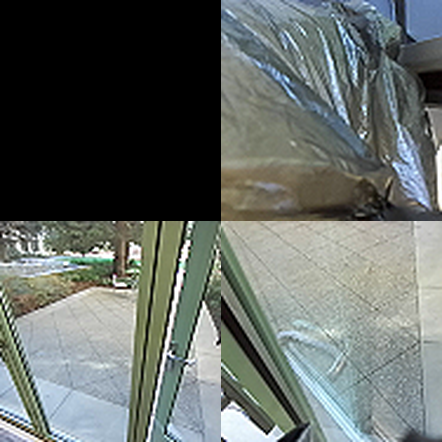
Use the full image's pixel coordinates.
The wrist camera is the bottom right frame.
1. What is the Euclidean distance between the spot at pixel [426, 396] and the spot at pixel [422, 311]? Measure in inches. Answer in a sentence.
Measured in 3D, the distance from the spot at pixel [426, 396] to the spot at pixel [422, 311] is 25 in.
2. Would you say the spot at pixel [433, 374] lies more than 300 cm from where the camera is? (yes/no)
no
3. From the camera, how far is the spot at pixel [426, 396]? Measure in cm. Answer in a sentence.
The range from the camera to the spot at pixel [426, 396] is 109 cm.
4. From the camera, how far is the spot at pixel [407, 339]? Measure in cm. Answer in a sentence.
The z-distance from the camera to the spot at pixel [407, 339] is 132 cm.
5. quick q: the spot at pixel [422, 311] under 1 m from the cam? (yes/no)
no
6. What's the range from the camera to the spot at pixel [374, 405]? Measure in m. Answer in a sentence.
In this image, the depth of the spot at pixel [374, 405] is roughly 1.12 m.
